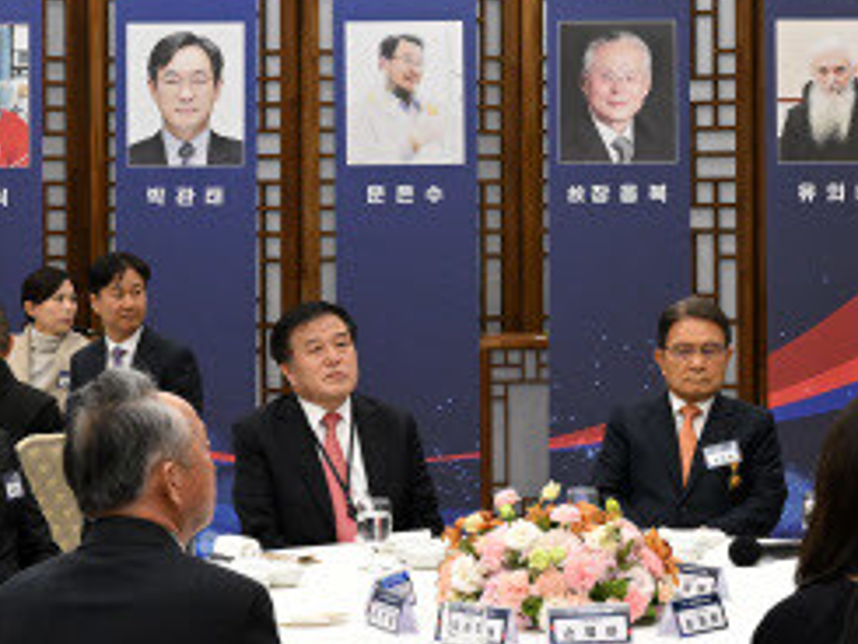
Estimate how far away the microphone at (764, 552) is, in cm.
430.7
